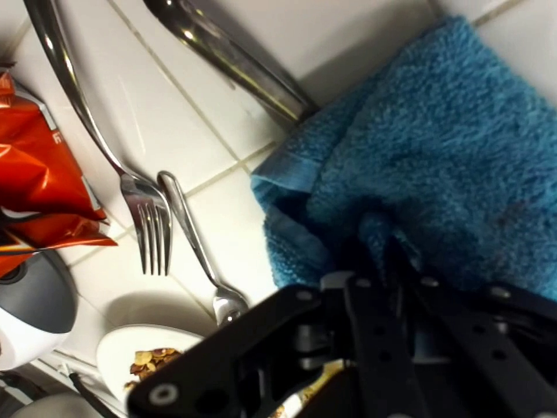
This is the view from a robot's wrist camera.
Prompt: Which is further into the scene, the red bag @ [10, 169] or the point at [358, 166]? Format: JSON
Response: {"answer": "red bag @ [10, 169]"}

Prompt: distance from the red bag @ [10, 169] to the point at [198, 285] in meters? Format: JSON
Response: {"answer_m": 0.129}

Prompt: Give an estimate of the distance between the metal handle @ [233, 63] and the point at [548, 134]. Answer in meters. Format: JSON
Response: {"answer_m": 0.120}

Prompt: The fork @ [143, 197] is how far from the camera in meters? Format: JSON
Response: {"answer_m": 0.250}

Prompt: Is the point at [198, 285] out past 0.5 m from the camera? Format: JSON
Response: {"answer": false}

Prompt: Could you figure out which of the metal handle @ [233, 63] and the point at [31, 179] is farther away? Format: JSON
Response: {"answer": "point at [31, 179]"}

